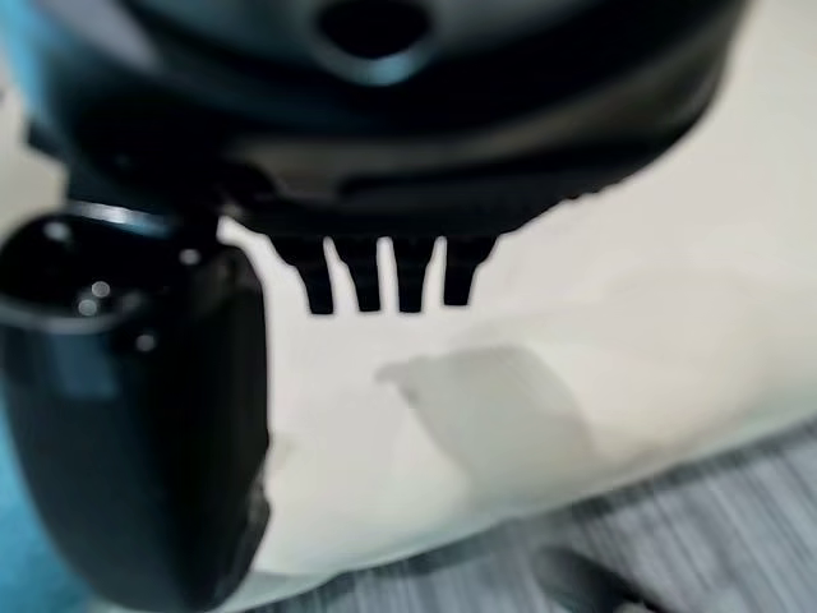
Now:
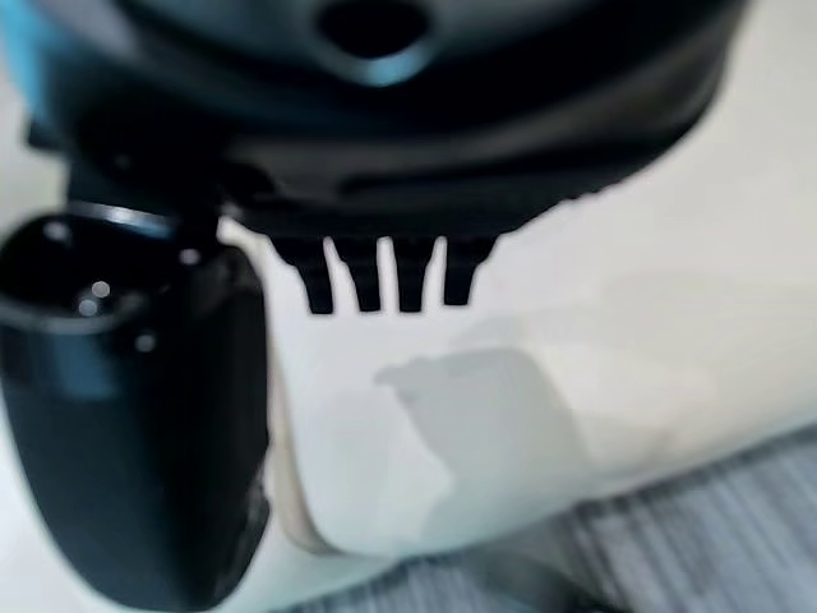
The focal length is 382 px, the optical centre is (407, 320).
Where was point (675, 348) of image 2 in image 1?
[536, 393]
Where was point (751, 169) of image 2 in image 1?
[614, 226]
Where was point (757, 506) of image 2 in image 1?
[685, 526]
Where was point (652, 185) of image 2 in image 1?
[532, 238]
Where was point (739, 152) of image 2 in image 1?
[607, 209]
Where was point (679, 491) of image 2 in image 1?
[613, 509]
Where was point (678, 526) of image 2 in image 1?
[610, 544]
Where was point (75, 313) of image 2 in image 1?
on the gripper
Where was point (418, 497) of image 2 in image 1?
[316, 527]
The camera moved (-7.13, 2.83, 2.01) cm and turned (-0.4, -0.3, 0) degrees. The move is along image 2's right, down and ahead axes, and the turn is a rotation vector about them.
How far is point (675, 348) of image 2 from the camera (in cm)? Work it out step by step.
Match in image 1: (536, 393)
Lens distortion: small
With the camera's turn undone = (536, 393) rotated by (0.4, 0.3, 0) degrees = (538, 390)
Shift in x = 538 - 675 = -137 px
Pixels from centre = 538 - 407 = 131 px
Depth = (focal length × move right - pixels from centre × move ahead) / shift = (382 × (-7.13) - 131 × 2.01) / (-137) = (-2723.66 - 263.31) / (-137) = -2986.97 / (-137) = 21.8 cm
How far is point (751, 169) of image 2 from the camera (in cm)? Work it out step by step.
Match in image 1: (614, 226)
Lens distortion: small
With the camera's turn undone = (614, 226) rotated by (0.4, 0.3, 0) degrees = (617, 223)
Shift in x = 617 - 751 = -134 px
Pixels from centre = 617 - 407 = 210 px
Depth = (focal length × move right - pixels from centre × move ahead) / shift = (382 × (-7.13) - 210 × 2.01) / (-134) = (-2723.66 - 422.1) / (-134) = -3145.76 / (-134) = 23.5 cm
